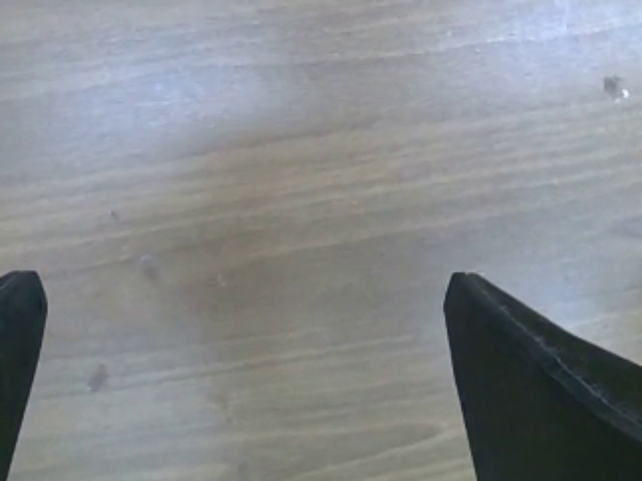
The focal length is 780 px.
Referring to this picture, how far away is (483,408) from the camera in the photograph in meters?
0.129

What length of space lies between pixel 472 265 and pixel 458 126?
2.16 inches

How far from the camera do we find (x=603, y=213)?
31.5 centimetres

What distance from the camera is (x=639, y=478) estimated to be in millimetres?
76

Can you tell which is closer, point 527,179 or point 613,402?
point 613,402

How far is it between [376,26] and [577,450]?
0.229 m

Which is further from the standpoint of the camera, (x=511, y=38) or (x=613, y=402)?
(x=511, y=38)

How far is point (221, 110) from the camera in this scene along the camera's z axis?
29.0 centimetres

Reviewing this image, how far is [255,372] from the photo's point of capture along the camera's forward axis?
30.6cm

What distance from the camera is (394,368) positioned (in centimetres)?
31.3

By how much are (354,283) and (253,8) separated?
11.2 cm

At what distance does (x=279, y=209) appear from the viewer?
298mm

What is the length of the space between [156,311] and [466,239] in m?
0.123

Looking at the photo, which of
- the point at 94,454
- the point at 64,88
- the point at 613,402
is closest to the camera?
the point at 613,402

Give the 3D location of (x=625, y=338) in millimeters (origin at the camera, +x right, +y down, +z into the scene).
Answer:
(122, 39, 324)

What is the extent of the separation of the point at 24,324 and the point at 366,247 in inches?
7.12

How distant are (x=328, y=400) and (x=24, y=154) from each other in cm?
15.0

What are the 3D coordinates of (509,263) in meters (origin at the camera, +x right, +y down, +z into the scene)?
(0.074, 0.009, 0.313)

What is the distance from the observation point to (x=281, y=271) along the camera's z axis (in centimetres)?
30.1

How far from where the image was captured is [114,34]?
0.922 feet

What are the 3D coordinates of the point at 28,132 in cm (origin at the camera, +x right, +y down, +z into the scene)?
(-10.9, -4.0, 28.2)

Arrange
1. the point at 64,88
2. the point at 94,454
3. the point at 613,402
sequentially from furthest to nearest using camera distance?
the point at 94,454, the point at 64,88, the point at 613,402
